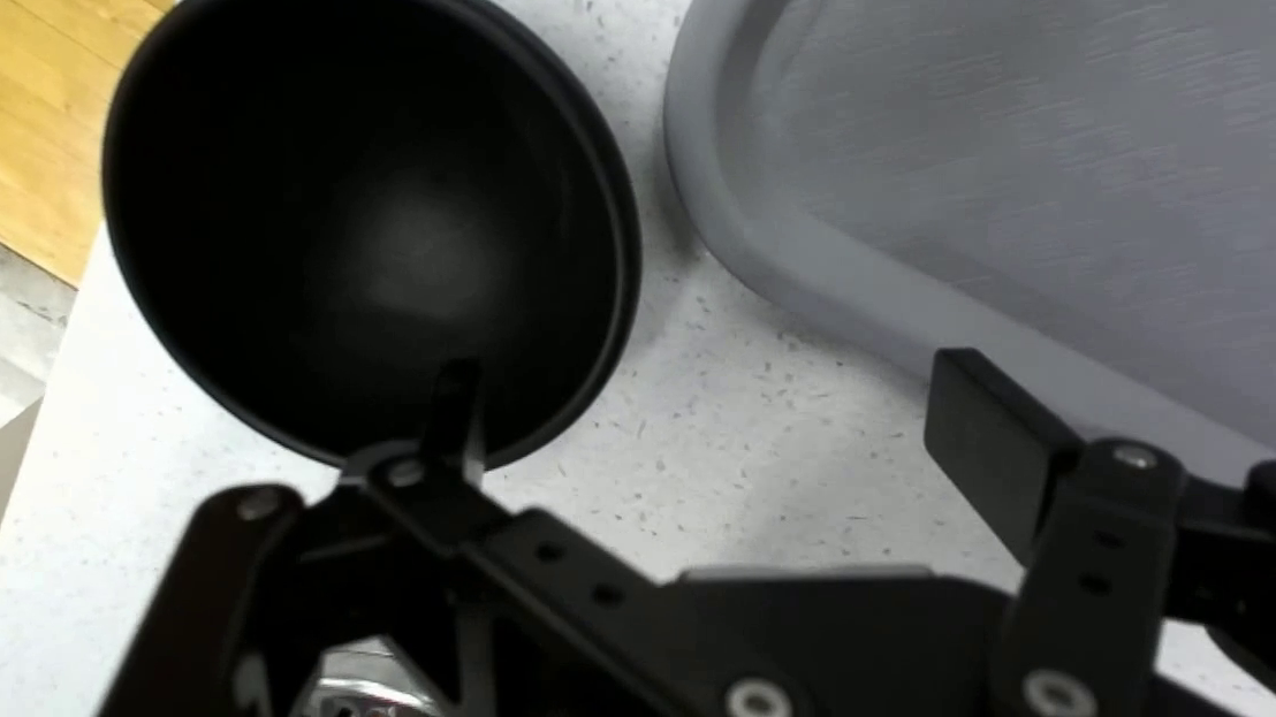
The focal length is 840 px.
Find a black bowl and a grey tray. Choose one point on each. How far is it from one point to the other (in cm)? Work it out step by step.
Black bowl: at (374, 214), depth ≈ 23.2 cm
Grey tray: at (973, 93), depth ≈ 19.7 cm
Gap in the image plane ≈ 15.0 cm
Depth gap = 23.2 - 19.7 = 3.5 cm
Straight-line distance = √(gap in the image plane² + depth gap²) = √(15.0² + 3.5²) = 15.4 cm
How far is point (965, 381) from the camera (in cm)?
14.6
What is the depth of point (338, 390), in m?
0.223
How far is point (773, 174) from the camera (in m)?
0.215
